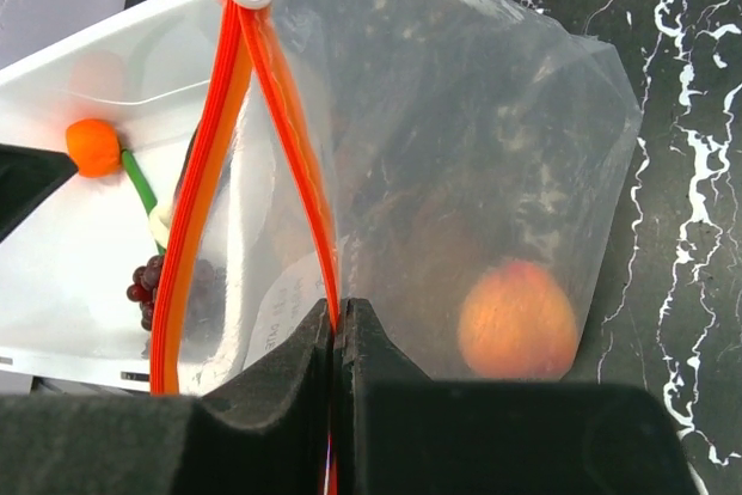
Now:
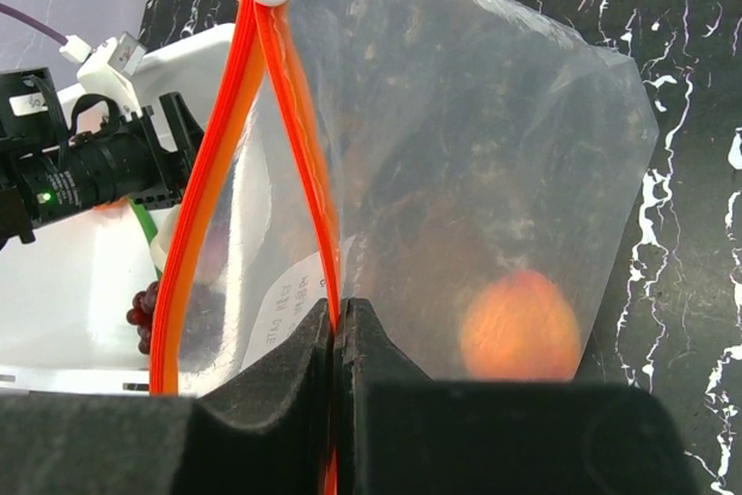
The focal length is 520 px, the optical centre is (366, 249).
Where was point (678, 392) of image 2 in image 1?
[727, 388]
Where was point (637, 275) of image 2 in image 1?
[685, 257]
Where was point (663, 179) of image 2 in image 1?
[720, 148]
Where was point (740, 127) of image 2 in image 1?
out of view
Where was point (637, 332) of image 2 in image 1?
[682, 321]
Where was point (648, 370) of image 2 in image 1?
[693, 362]
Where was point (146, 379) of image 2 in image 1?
[146, 372]
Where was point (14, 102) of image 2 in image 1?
moved
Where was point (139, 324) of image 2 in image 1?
[140, 300]
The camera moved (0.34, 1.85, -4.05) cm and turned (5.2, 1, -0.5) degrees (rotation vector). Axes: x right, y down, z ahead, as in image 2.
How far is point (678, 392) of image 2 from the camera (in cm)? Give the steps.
In image 1: (727, 388)
Lens distortion: small
With the camera's turn undone = (727, 388) rotated by (-5.2, -1, 0.5) degrees = (723, 441)
Disparity in y = 441 − 392 = 49 px
Pixels from centre = 441 − 249 = 192 px
Depth = (focal length × move down − pixels from centre × move ahead) / disparity = (520 × 1.85 − 192 × (-4.05)) / 49 = (962 − (-777.6)) / 49 = 1739.6 / 49 = 35.5 cm
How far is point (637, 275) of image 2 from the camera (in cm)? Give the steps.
In image 1: (685, 257)
Lens distortion: small
With the camera's turn undone = (685, 257) rotated by (-5.2, -1, 0.5) degrees = (674, 307)
Disparity in x = 674 − 637 = 37 px
Pixels from centre = 674 − 366 = 308 px
Depth = (focal length × move right − pixels from centre × move ahead) / disparity = (520 × 0.34 − 308 × (-4.05)) / 37 = (176.8 − (-1247.4)) / 37 = 1424.2 / 37 = 38.5 cm
